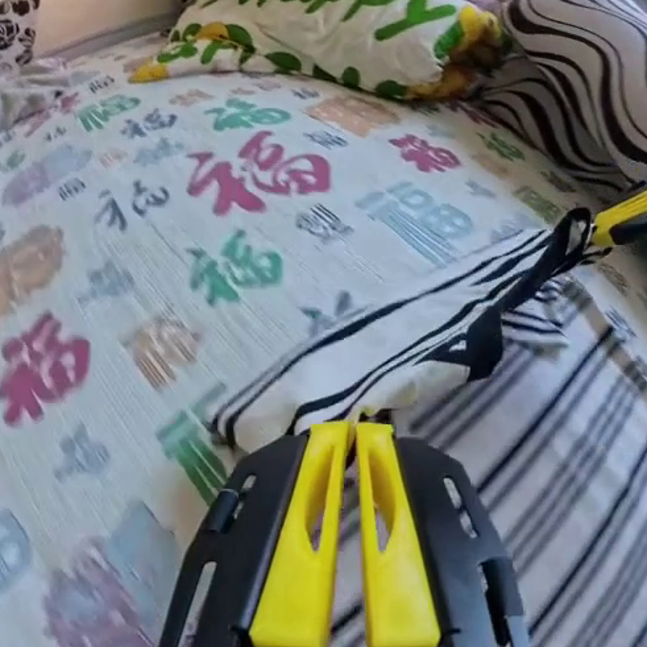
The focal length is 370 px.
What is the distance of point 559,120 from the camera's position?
702mm

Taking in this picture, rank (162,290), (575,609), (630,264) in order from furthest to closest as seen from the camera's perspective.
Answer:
1. (630,264)
2. (162,290)
3. (575,609)

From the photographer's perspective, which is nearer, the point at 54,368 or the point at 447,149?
the point at 54,368

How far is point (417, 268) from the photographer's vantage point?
1.482 ft

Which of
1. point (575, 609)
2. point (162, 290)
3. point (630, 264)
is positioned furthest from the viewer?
point (630, 264)

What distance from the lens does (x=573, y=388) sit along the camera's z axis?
1.254 ft

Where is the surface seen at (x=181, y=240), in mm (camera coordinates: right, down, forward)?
(-175, -108, 448)

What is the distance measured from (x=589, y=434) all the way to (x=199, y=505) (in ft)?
1.396

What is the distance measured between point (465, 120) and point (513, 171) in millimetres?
209

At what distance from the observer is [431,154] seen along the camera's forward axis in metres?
0.640

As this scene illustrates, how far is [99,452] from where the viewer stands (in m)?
0.295

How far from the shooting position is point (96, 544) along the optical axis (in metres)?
0.248

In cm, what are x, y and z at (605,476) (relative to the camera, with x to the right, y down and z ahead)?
(32.0, 15.5, 31.6)

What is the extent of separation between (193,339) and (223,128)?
0.450 meters

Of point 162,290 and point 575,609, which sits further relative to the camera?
point 162,290

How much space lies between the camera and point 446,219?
0.523 meters

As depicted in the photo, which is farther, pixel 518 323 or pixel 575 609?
pixel 518 323

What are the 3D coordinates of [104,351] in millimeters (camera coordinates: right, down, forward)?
(-231, 18, 356)

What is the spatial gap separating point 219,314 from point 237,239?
113mm

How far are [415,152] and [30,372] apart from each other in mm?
665

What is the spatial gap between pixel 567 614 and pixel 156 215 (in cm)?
66.9

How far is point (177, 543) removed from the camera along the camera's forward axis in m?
0.256

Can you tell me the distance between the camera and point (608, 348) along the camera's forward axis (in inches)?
16.89
